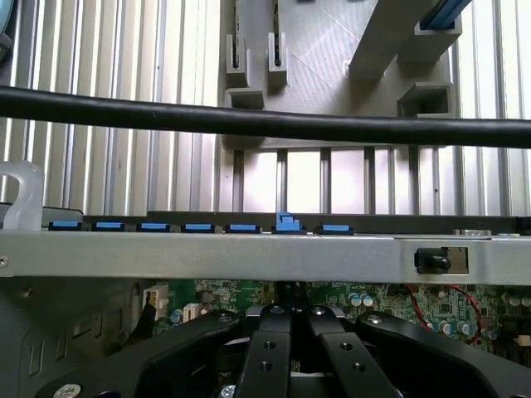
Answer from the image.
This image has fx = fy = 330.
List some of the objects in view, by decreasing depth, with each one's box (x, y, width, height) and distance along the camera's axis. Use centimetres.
green circuit board: [155, 280, 376, 71]; 26.1 cm
translucent plastic hook: [0, 161, 44, 70]; 15.2 cm
blue plastic clip: [274, 212, 30, 21]; 15.0 cm
blue plastic clip: [95, 221, 29, 9]; 14.4 cm
blue plastic clip: [48, 221, 34, 10]; 14.3 cm
blue plastic clip: [137, 222, 33, 10]; 14.3 cm
blue plastic clip: [182, 224, 33, 9]; 14.0 cm
blue plastic clip: [323, 225, 27, 7]; 14.0 cm

